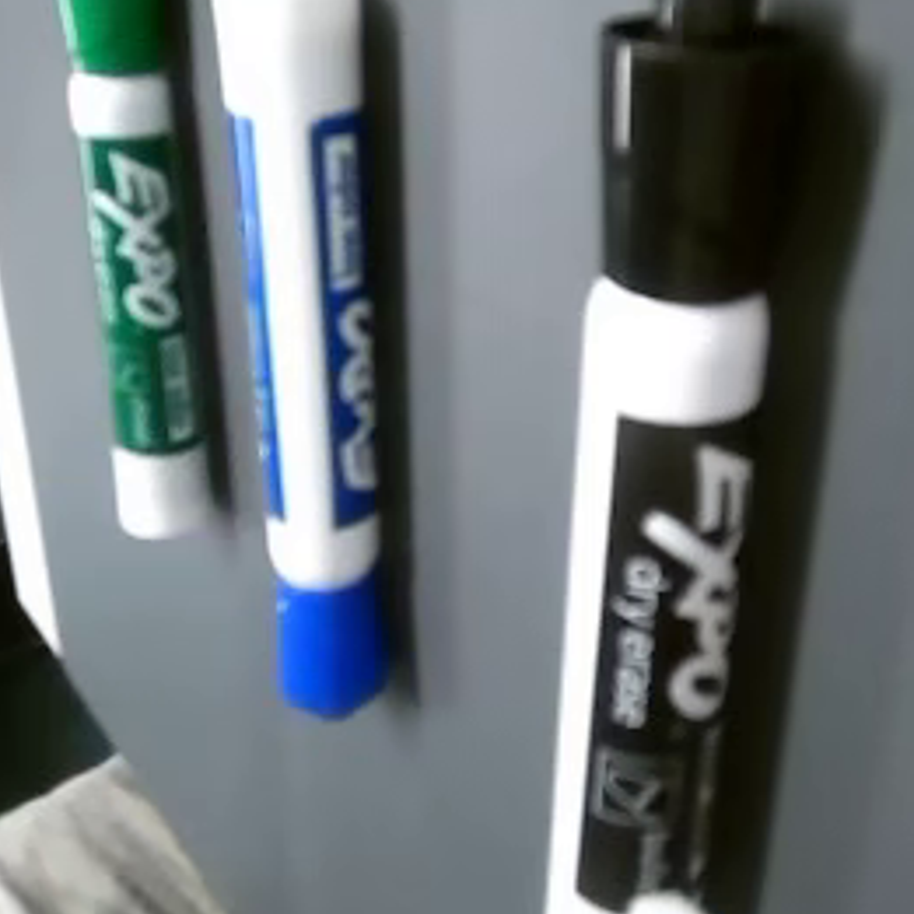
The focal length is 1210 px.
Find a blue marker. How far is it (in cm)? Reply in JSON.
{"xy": [288, 19], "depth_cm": 15.0}
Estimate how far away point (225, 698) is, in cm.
27.5
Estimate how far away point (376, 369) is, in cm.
17.9
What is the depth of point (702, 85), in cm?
9.8
